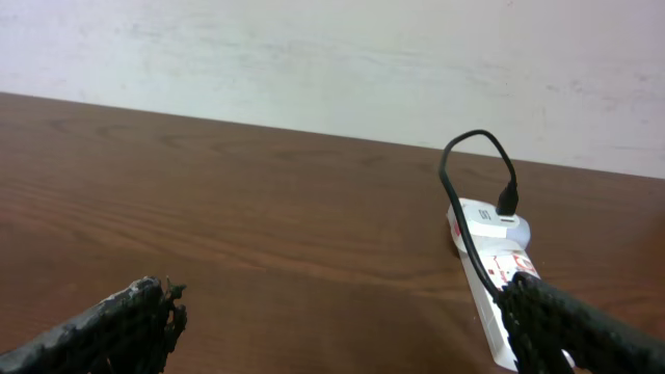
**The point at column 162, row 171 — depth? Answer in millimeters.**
Maybe 468 mm.

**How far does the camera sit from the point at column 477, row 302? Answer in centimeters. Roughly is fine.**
It's 30 cm away.

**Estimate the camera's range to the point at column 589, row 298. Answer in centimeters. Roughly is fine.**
It's about 31 cm away.

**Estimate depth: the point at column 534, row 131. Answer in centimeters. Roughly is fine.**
57 cm, roughly.

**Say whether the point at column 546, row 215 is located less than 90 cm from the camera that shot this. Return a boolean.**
true

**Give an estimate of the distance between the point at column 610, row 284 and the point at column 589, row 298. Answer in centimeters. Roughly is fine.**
Approximately 4 cm.

